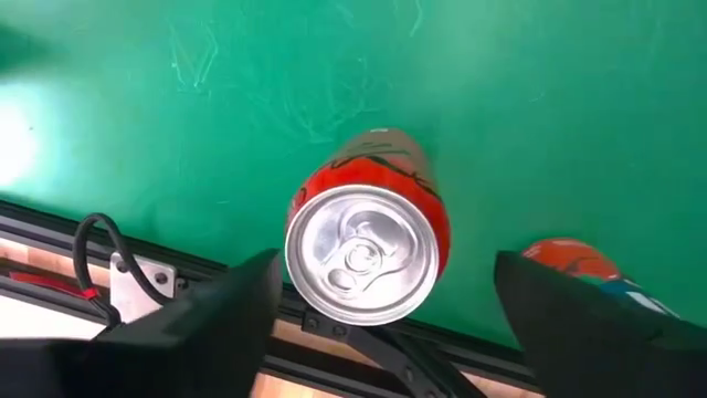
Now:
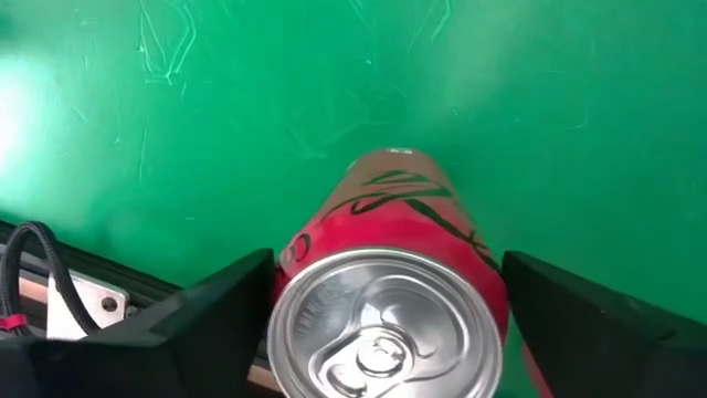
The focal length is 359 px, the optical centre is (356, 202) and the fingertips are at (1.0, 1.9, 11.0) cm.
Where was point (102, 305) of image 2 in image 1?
[155, 279]
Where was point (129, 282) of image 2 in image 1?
[175, 260]
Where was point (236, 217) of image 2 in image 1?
[260, 197]
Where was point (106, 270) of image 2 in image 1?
[155, 252]
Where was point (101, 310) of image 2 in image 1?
[155, 283]
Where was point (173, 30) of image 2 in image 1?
[197, 46]
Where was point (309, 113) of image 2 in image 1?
[315, 106]
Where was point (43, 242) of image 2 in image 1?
[108, 228]
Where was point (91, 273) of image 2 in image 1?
[144, 254]
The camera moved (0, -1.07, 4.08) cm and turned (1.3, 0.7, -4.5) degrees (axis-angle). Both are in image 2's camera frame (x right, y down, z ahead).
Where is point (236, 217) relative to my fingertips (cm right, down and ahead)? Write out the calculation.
In image 1: (260, 197)
Lens distortion: small
Without the rotation = (260, 197) rotated by (-1.3, -0.7, 4.5) degrees = (256, 197)
Parallax in x = 256 - 236 = 20 px
Pixels from centre = 256 - 356 = -100 px
Depth = (focal length · move right - pixels from centre · move ahead) / parallax = (359 · 0 - (-100) · 4.08) / 20 = (0 - (-408)) / 20 = 408 / 20 = 20.4 cm
Right of the camera = (x - centre x) · depth / focal length = (236 - 356) · 20.4 / 359 = -6.8 cm
Down from the camera = (y - centre y) · depth / focal length = (217 - 202) · 20.4 / 359 = 0.9 cm
From the fingertips = (right, down, depth) - fingertips = (-6.8, 0.9, 20.4) - (1.0, 1.9, 11.0) = (-7.8, -1.0, 9.4) cm
If I closed now, would that point be between the fingertips? no
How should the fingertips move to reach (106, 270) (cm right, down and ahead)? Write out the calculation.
In image 1: (155, 252)
Lens distortion: small
Without the rotation = (155, 252) rotated by (-1.3, -0.7, 4.5) degrees = (145, 244)
Parallax in x = 145 - 106 = 39 px
Pixels from centre = 145 - 356 = -211 px
Depth = (focal length · move right - pixels from centre · move ahead) / parallax = (359 · 0 - (-211) · 4.08) / 39 = (0 - (-860.88)) / 39 = 860.88 / 39 = 22.1 cm
Right of the camera ≈ -15.6 cm
Down from the camera ≈ 4.2 cm
From the fingertips = (right, down, depth) - fingertips = (-15.6, 4.2, 22.1) - (1.0, 1.9, 11.0) = (-16.6, 2.3, 11.1) cm
If I closed now, would that point be between the fingertips? no
